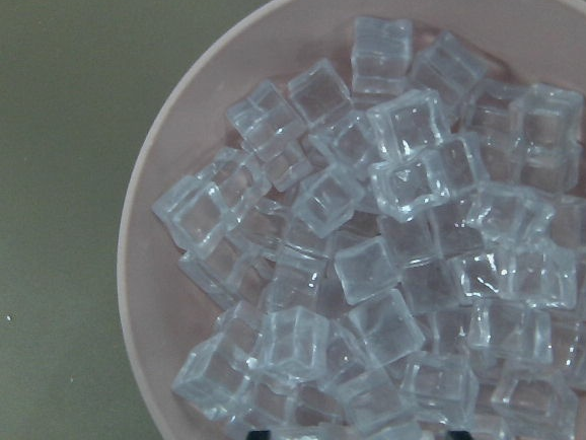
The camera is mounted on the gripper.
**Sliding the camera sideways to get the pink bowl at (553, 39) out of the shot quickest, which way should it move, left or right?
(1) left
(2) right**
(1)

**Suppose the image is cut in two down the middle and only the left piece is saved. Is the ice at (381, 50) in the saved piece?
(1) no
(2) yes**
(1)

